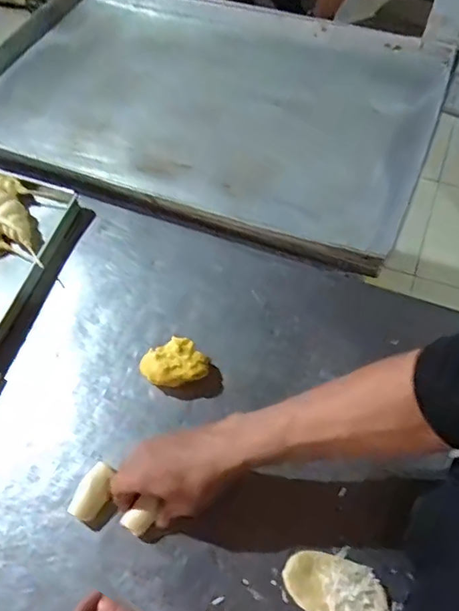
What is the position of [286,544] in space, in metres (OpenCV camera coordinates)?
(0.057, 0.242, 0.521)

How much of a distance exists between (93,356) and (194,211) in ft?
0.757

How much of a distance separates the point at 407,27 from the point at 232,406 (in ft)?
7.020

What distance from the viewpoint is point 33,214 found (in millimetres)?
731

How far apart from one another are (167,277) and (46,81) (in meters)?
0.414

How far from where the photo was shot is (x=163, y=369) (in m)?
0.579

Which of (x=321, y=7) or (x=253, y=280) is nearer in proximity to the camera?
(x=253, y=280)

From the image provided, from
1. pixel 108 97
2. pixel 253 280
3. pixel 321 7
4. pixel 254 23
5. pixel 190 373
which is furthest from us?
pixel 321 7

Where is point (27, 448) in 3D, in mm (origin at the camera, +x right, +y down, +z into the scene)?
(-230, 162, 581)

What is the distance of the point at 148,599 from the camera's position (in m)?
0.500

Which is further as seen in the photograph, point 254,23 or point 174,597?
point 254,23

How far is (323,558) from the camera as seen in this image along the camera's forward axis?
50.8cm

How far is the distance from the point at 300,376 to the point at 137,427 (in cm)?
19.4

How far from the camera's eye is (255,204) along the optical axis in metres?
0.729

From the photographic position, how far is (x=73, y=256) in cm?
69.4

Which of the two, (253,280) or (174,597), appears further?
(253,280)

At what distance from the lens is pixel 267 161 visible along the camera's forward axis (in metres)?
0.767

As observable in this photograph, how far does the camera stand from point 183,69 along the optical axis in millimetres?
900

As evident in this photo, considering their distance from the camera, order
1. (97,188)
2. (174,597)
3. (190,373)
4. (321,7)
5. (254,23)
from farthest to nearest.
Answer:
(321,7) → (254,23) → (97,188) → (190,373) → (174,597)

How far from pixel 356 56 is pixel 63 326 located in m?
0.644

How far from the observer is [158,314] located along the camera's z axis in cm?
64.3

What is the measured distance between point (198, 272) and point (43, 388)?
0.238 m

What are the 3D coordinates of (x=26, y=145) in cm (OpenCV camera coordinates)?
(-29.7, -23.3, 76.8)
